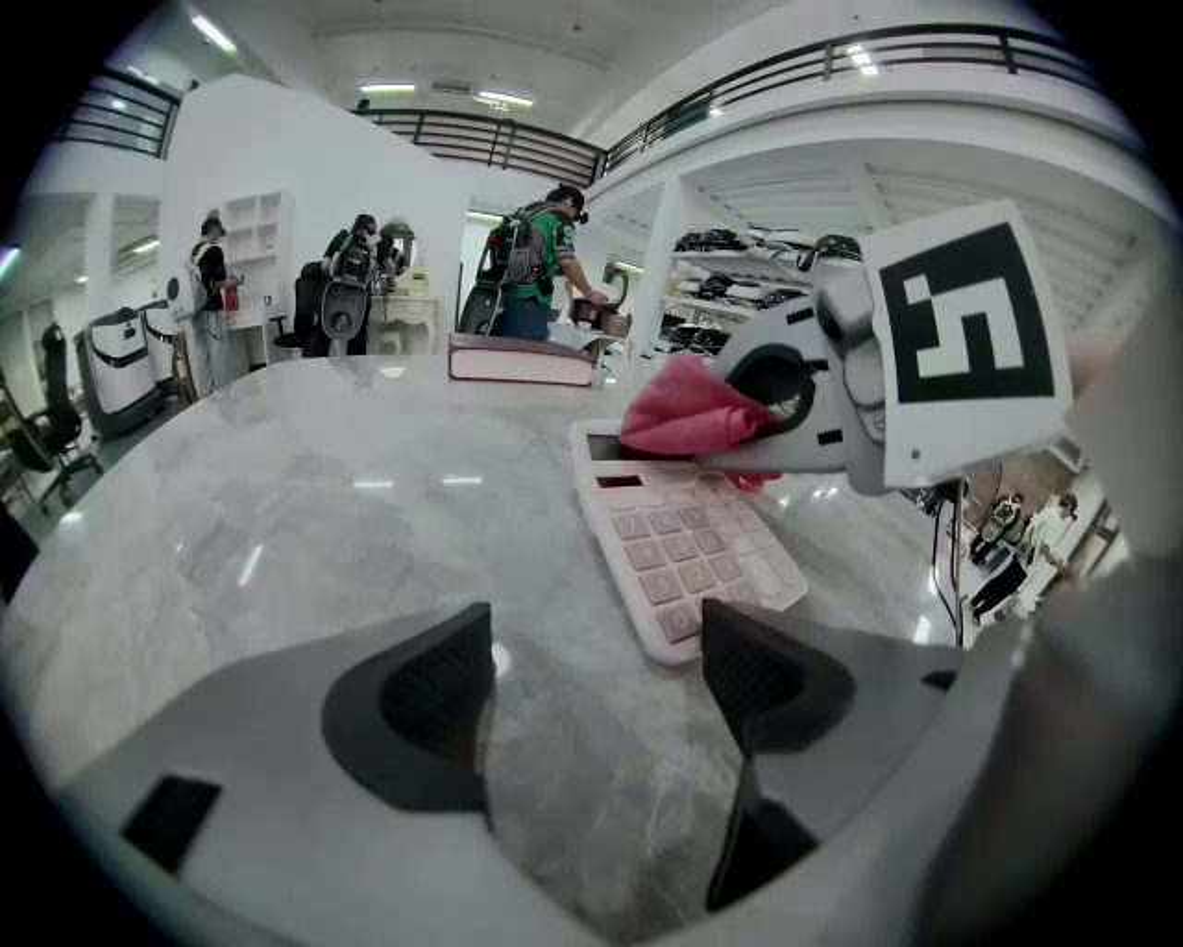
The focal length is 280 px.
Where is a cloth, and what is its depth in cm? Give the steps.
Pixel: (694, 413)
Edges: (672, 455), (726, 382)
Span in the image = √((726 - 672)² + (455 - 382)²) = 91 px
Actual span ≈ 5.2 cm
Depth = focal length · actual span / span in the image = 280 · 5.2 / 91 = 16.0 cm
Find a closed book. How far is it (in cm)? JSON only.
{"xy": [525, 359], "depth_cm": 38.2}
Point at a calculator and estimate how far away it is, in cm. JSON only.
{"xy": [694, 546], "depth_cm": 14.1}
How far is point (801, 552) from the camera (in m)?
0.18
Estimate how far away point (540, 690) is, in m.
0.09
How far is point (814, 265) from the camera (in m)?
1.14
